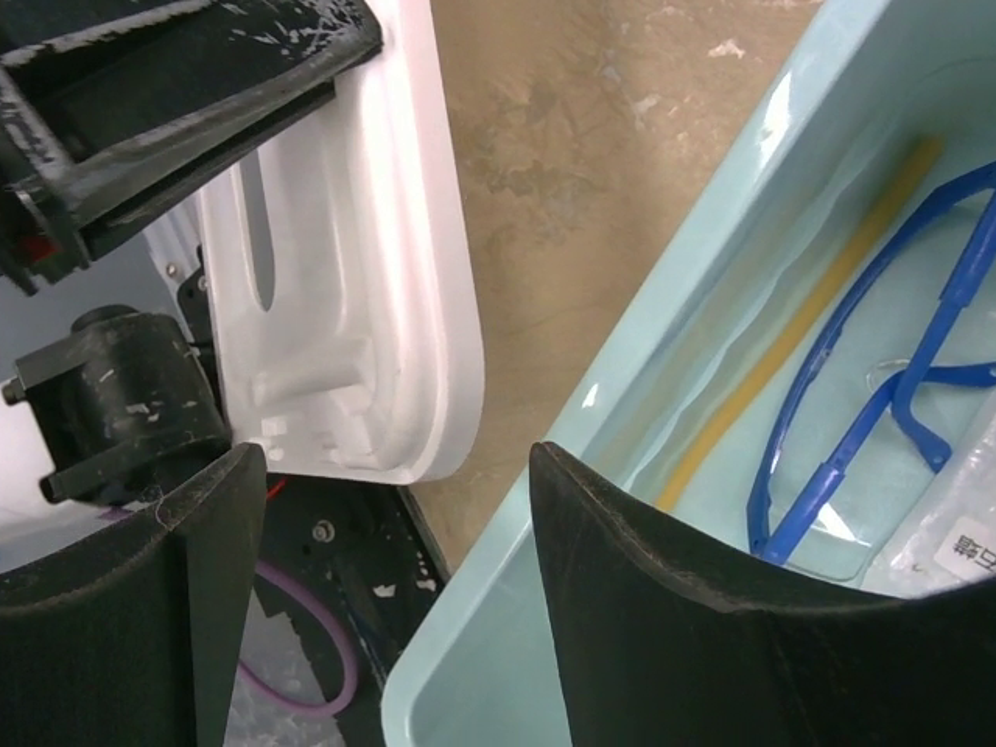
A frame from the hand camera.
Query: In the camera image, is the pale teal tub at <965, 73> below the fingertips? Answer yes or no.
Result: No.
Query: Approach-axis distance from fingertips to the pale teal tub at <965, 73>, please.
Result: Around 139 millimetres forward.
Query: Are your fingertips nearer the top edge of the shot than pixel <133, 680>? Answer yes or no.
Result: Yes.
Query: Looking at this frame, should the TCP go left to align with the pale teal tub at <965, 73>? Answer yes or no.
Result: no
